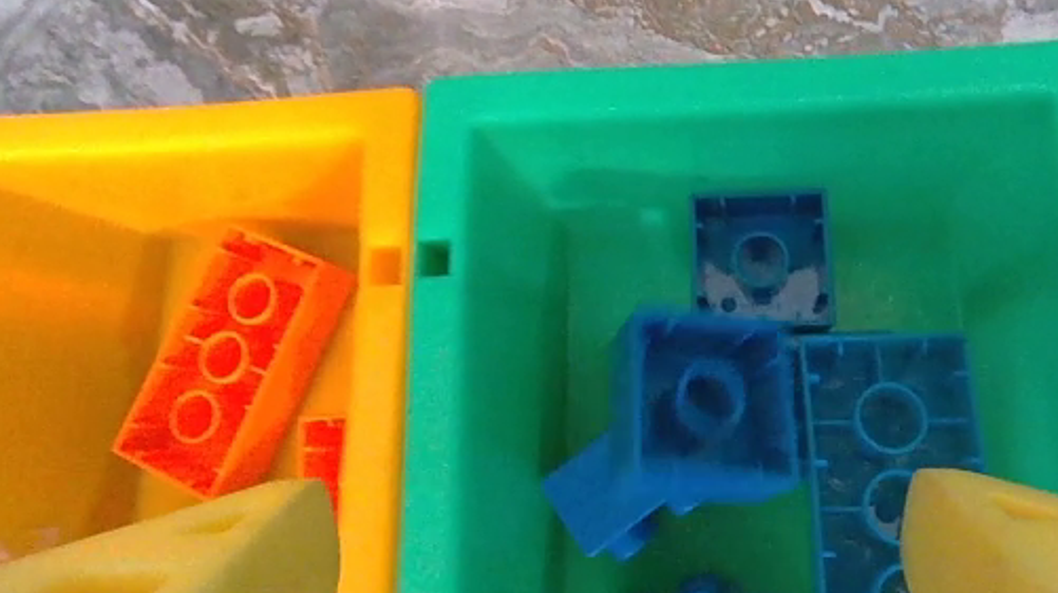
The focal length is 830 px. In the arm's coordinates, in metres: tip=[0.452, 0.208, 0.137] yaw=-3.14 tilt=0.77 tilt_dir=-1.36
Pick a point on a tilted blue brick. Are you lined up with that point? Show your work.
Tilted blue brick: at (693, 414)
Where the gripper would land if lowered straight down: (687, 493)
Offset right in the picture ≈ 0.001 m
Offset up in the picture ≈ 0.014 m
Picture right, in the arm's axes = (cos(yaw), sin(yaw)) = (cos(-3.14), sin(-3.14)) = (-1.000, -0.002)
Picture up, in the arm's axes = (-sin(yaw), cos(yaw)) = (0.002, -1.000)
Move = offset right × picture right + offset up × picture up = 0.001 × (-1.000, -0.002) + 0.014 × (0.002, -1.000) = (-0.001, -0.014) m
New position = tip + move = (0.452, 0.208) + (-0.001, -0.014) = (0.451, 0.194) m
Length of the move = √((-0.001)² + (-0.014)²) = 0.014 m
Lined up (within 0.02 m)? 0.014 < 0.02, so yes
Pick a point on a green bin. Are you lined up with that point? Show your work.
Green bin: at (778, 87)
Where the gripper would land if lowered straight down: (687, 493)
Offset right in the picture ≈ 0.022 m
Offset up in the picture ≈ 0.067 m
Picture right, in the arm's axes = (cos(yaw), sin(yaw)) = (cos(-3.14), sin(-3.14)) = (-1.000, -0.002)
Picture up, in the arm's axes = (-sin(yaw), cos(yaw)) = (0.002, -1.000)
Move = offset right × picture right + offset up × picture up = 0.022 × (-1.000, -0.002) + 0.067 × (0.002, -1.000) = (-0.022, -0.067) m
New position = tip + move = (0.452, 0.208) + (-0.022, -0.067) = (0.430, 0.141) m
Length of the move = √((-0.022)² + (-0.067)²) = 0.071 m
Lined up (within 0.02 m)? 0.071 ≥ 0.02, so no
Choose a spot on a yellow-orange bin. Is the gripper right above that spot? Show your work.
Yellow-orange bin: at (186, 144)
Where the gripper would land if lowered straight down: (687, 493)
Offset right in the picture ≈ -0.093 m
Offset up in the picture ≈ 0.067 m
Picture right, in the arm's axes = (cos(yaw), sin(yaw)) = (cos(-3.14), sin(-3.14)) = (-1.000, -0.002)
Picture up, in the arm's axes = (-sin(yaw), cos(yaw)) = (0.002, -1.000)
Move = offset right × picture right + offset up × picture up = -0.093 × (-1.000, -0.002) + 0.067 × (0.002, -1.000) = (0.093, -0.067) m
New position = tip + move = (0.452, 0.208) + (0.093, -0.067) = (0.545, 0.141) m
Length of the move = √(0.093² + (-0.067)²) = 0.115 m
Lined up (within 0.02 m)? 0.115 ≥ 0.02, so no
